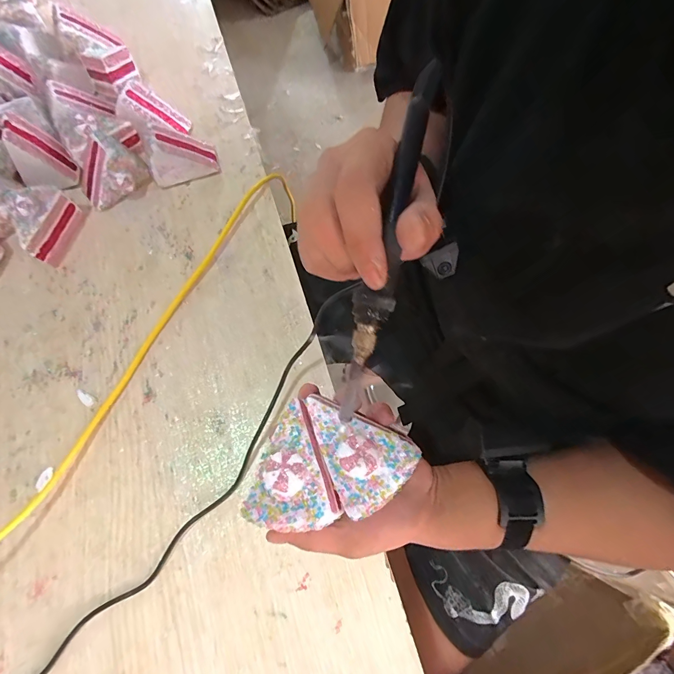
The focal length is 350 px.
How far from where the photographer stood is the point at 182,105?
0.545 metres

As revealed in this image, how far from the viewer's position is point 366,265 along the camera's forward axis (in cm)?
17.4

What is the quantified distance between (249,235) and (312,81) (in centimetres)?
144.6

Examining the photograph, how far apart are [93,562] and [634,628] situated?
1.974 ft

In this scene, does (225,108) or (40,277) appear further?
(225,108)

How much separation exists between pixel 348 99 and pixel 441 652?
5.855ft

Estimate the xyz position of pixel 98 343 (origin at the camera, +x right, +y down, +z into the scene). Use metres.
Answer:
(-0.297, 0.008, 0.439)

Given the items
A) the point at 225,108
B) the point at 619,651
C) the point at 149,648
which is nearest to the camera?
the point at 149,648

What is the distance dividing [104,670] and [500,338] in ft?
1.570

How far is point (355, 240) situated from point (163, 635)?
42.1 centimetres

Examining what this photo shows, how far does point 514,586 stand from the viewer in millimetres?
403

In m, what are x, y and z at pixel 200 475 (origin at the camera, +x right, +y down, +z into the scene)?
(-0.150, 0.153, 0.389)

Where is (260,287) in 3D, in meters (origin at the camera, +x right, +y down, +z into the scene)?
(-0.100, -0.065, 0.460)

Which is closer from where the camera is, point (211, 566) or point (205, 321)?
point (211, 566)

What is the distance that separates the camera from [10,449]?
1.303 feet

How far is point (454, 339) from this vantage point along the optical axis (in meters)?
0.344

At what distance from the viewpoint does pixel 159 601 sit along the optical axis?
353 millimetres

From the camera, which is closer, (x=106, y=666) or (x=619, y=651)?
(x=106, y=666)

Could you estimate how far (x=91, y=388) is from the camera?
0.420m

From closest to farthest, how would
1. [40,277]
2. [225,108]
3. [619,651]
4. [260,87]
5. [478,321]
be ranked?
[478,321], [619,651], [40,277], [225,108], [260,87]

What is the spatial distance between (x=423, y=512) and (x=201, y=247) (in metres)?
0.414

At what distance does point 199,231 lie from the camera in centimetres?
48.9

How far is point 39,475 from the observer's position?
0.386 m
